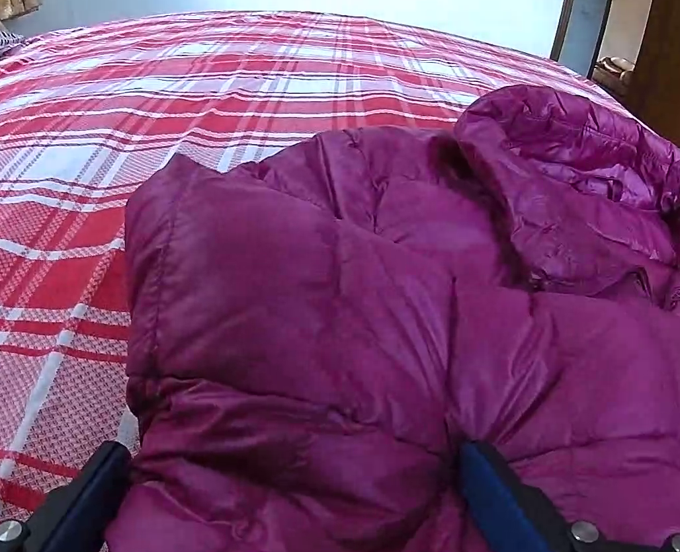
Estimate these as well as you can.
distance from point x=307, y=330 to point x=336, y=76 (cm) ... 35.6
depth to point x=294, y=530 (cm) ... 7.5
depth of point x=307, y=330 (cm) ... 9.8
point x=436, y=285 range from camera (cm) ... 11.9
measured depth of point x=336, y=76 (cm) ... 38.0
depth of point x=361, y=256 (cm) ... 11.7
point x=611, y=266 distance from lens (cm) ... 15.1
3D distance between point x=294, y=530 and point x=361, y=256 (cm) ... 7.5
